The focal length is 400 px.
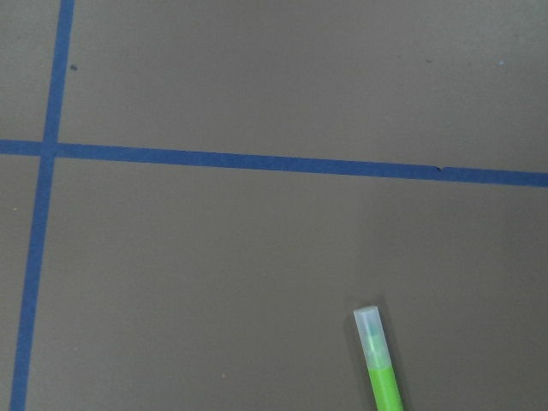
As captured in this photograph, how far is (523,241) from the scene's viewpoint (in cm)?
23.6

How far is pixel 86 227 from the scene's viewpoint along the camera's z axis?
245mm

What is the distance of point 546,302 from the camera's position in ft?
0.762

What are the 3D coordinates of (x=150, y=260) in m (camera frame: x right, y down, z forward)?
(-0.075, 0.033, 0.242)

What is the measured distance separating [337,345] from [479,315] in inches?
3.33

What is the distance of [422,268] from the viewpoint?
0.775 feet

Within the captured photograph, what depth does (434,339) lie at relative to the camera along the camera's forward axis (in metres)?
0.232

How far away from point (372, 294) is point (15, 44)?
0.276m

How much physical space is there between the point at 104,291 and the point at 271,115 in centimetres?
14.8

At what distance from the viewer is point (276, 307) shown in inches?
9.32

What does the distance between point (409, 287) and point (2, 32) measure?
0.305 meters

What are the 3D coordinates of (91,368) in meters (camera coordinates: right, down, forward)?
(-0.110, 0.097, 0.238)

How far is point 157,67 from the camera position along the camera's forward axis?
9.91 inches

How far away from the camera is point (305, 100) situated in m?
0.247

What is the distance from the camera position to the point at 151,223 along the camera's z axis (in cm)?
24.4

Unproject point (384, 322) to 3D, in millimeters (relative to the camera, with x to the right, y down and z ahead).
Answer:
(65, 68, 234)

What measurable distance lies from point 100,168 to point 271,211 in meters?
0.110

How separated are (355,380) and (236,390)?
0.070 meters

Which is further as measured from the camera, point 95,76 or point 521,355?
point 95,76
